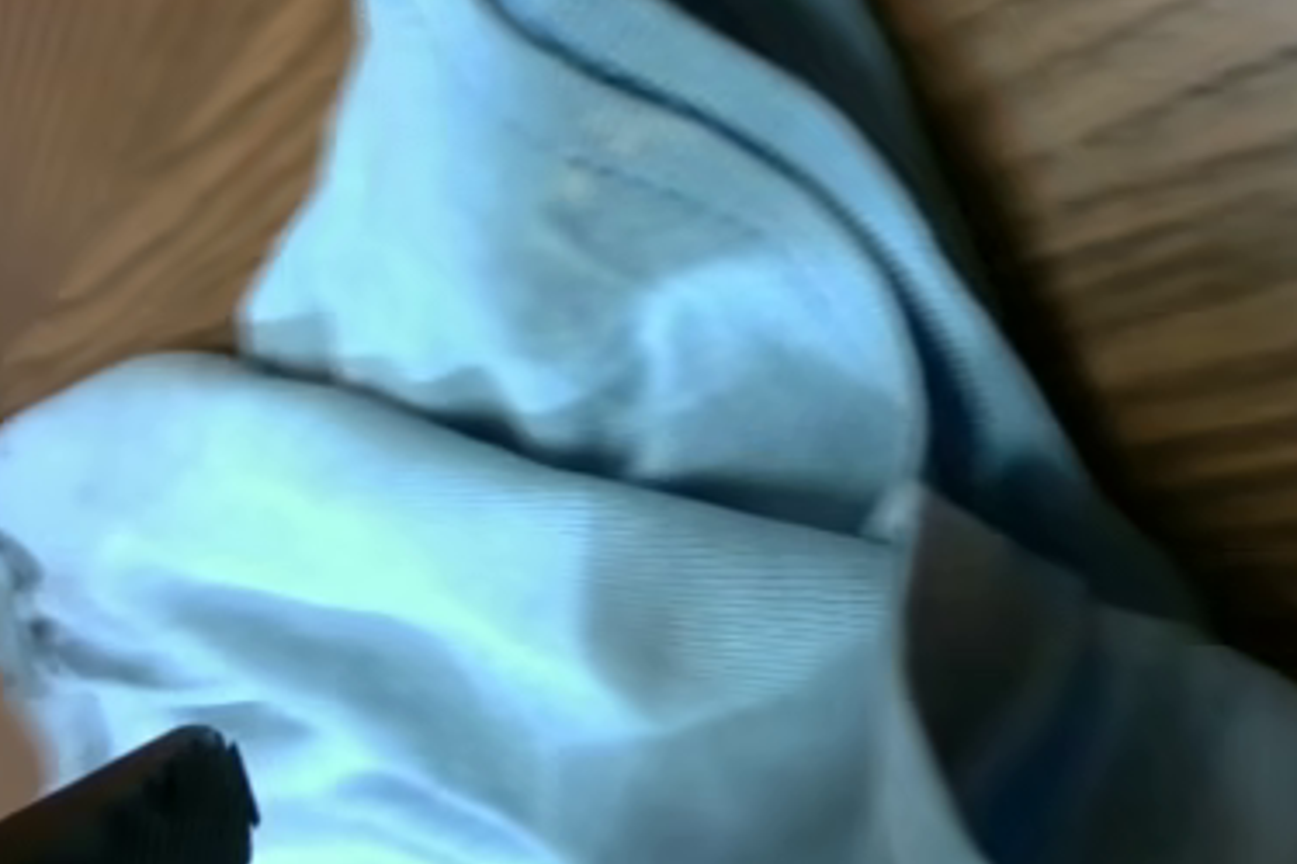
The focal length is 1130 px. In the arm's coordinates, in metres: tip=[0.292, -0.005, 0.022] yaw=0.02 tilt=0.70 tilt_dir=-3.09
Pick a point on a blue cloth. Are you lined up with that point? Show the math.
Blue cloth: at (629, 570)
Spot straight below the gripper: (973, 608)
Offset right in the picture ≈ -0.035 m
Offset up in the picture ≈ -0.002 m
Picture right, in the arm's axes = (cos(yaw), sin(yaw)) = (cos(0.02), sin(0.02)) = (1.000, 0.020)
Picture up, in the arm's axes = (-sin(yaw), cos(yaw)) = (-0.020, 1.000)
Move = offset right × picture right + offset up × picture up = -0.035 × (1.000, 0.020) + (-0.002) × (-0.020, 1.000) = (-0.035, -0.003) m
New position = tip + move = (0.292, -0.005) + (-0.035, -0.003) = (0.257, -0.008) m
Length of the move = √((-0.035)² + (-0.003)²) = 0.035 m
Lined up (within 0.02 m)? 0.035 ≥ 0.02, so no
